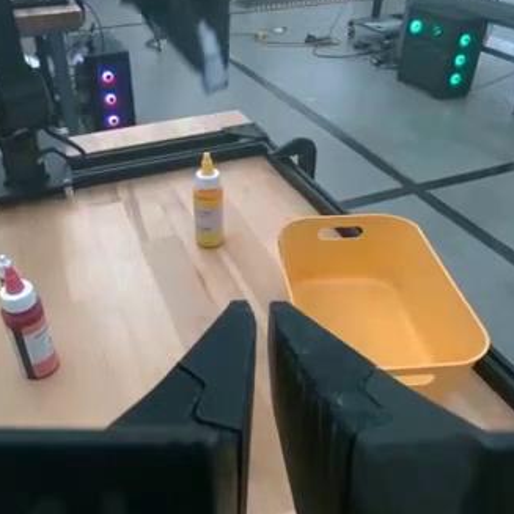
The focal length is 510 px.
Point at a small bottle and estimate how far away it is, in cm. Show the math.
Pixel: (22, 312)
Edges: (8, 329), (45, 315)
Size in pixels = sqrt((45 - 8)^2 + (329 - 315)^2) = 40 px
Physical size ≈ 3.3 cm
Depth = focal length * physical size / size in pixels = 510 * 3.3 / 40 = 42.1 cm
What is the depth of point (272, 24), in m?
5.143
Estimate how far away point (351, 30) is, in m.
4.814
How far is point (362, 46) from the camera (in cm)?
454.2
